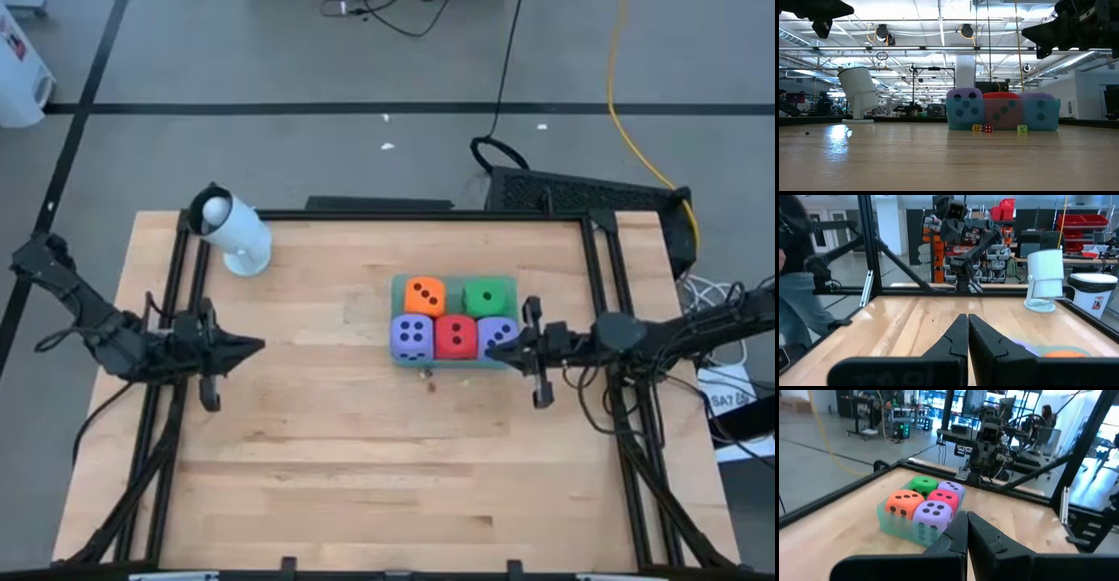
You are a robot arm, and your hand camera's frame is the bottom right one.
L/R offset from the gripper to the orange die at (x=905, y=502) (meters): 0.119 to the left
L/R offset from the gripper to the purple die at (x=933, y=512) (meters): 0.049 to the left
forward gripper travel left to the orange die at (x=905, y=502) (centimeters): 28.1
